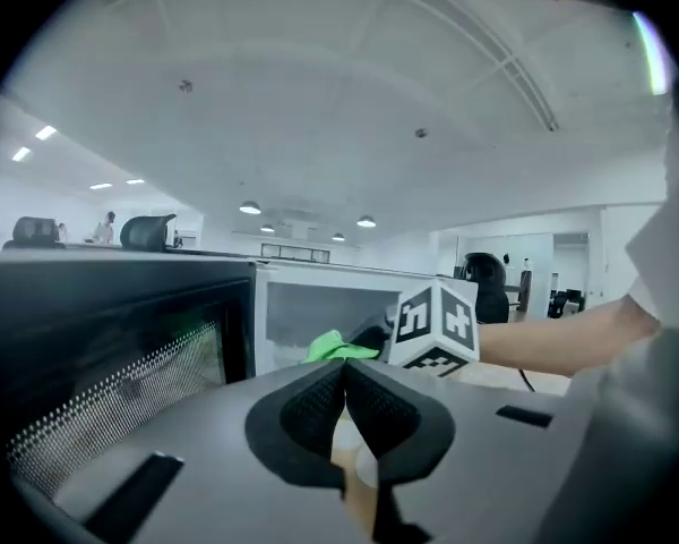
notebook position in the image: not visible
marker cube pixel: (436,326)
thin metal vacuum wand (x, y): not in view
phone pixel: not in this picture
